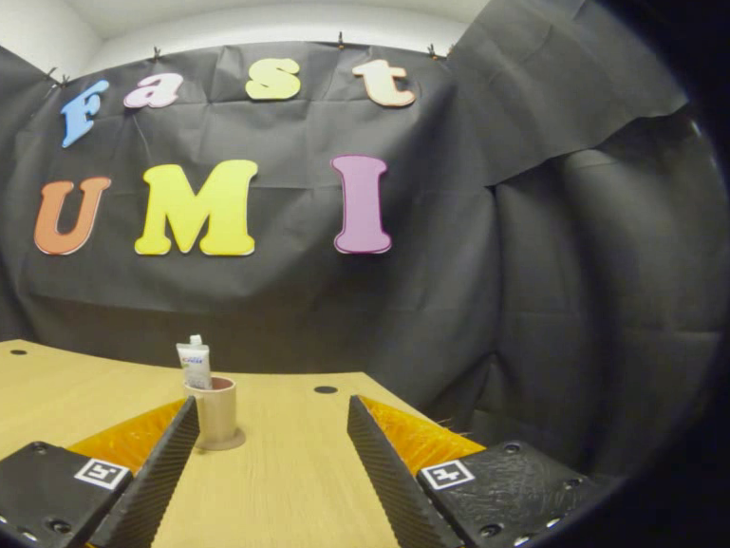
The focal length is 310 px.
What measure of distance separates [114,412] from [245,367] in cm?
40.4

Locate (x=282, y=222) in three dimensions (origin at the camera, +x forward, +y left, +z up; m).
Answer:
(0.777, 0.215, 0.155)

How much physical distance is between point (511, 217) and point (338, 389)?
2.425 ft

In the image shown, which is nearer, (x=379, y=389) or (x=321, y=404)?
(x=321, y=404)

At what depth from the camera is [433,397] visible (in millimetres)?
816

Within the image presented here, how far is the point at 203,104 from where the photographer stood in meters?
0.798

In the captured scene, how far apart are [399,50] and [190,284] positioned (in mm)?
1406

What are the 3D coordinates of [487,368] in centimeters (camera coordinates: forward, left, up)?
(86.7, -40.5, -32.7)

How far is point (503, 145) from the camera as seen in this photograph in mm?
855

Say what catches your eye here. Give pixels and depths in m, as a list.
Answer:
- round coaster [222, 445]: 0.340 m
- toothpaste [193, 363]: 0.347 m

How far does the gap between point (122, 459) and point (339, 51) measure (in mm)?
1458

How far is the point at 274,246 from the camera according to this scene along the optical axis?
763 millimetres

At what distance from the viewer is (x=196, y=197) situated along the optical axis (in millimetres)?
737

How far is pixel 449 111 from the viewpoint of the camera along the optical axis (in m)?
0.992

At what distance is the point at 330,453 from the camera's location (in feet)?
1.198

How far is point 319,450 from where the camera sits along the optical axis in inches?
14.67

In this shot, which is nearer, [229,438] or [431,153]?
[229,438]

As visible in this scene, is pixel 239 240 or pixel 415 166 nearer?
pixel 239 240
